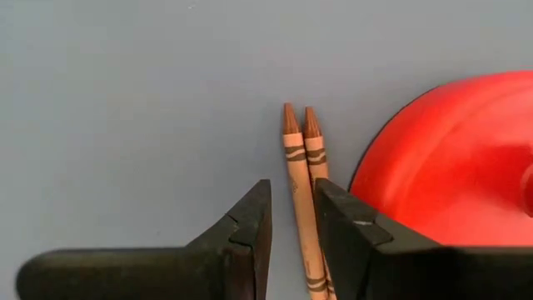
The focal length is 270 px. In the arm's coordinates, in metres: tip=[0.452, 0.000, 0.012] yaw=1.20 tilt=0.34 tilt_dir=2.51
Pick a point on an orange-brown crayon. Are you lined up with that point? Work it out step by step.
Orange-brown crayon: at (293, 137)
Spot straight below the gripper: (288, 192)
Error right in the image ≈ 0.002 m
Error up in the image ≈ 0.023 m
Image right, in the arm's axes = (cos(yaw), sin(yaw)) = (cos(1.20), sin(1.20)) = (0.362, 0.932)
Image up, in the arm's axes = (-sin(yaw), cos(yaw)) = (-0.932, 0.362)
Move = error right × image right + error up × image up = 0.002 × (0.362, 0.932) + 0.023 × (-0.932, 0.362) = (-0.021, 0.010) m
Goal = tip + move = (0.452, 0.000) + (-0.021, 0.010) = (0.431, 0.010) m
Length of the move = √((-0.021)² + 0.010²) = 0.023 m
Lined up (within 0.02 m)? 0.023 ≥ 0.02, so no
